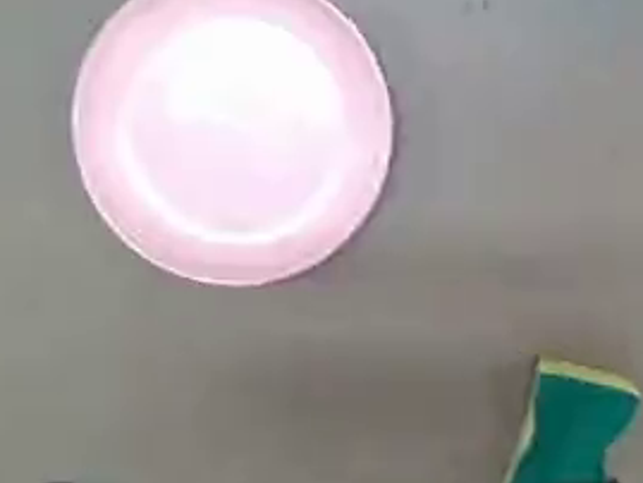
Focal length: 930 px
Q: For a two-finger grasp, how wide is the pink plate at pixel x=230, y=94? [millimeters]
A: about 200 millimeters
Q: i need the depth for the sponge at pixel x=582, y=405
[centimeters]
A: about 59 centimeters
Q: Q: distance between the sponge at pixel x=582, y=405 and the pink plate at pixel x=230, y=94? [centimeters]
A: about 30 centimeters
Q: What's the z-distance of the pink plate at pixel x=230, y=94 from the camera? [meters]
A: about 0.59 meters
